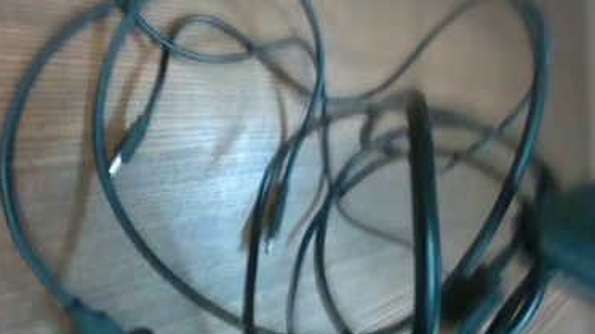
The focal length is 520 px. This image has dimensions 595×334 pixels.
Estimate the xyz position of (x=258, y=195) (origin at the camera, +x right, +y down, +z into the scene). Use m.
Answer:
(-0.021, 0.015, 0.278)

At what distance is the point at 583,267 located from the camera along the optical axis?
133 mm

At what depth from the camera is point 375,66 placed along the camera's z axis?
366 mm

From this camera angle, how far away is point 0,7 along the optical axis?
183 mm

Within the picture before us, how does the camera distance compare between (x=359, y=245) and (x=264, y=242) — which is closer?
(x=264, y=242)

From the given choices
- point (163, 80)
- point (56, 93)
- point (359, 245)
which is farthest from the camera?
point (359, 245)

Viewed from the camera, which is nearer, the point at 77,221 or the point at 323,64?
the point at 77,221

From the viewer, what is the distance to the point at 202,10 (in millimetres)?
252

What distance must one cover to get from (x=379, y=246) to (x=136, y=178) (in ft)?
0.652

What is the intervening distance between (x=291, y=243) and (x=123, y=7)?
0.504 feet

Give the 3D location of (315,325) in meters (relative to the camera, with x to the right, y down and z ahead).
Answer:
(0.011, 0.096, 0.313)

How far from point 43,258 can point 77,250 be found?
1.3 cm

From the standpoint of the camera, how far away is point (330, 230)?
0.325 m

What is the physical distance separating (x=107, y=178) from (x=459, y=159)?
34.0cm

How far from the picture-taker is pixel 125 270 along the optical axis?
21.8 cm

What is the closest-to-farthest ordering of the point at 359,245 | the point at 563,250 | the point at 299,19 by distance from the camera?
the point at 563,250
the point at 299,19
the point at 359,245

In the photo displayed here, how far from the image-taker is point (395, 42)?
0.388 meters

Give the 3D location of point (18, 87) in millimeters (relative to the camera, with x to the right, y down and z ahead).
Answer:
(-102, -29, 187)

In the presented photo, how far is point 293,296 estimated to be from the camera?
298 mm

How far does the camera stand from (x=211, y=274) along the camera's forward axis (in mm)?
253

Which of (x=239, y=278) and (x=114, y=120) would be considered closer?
(x=114, y=120)

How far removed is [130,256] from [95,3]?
0.347ft
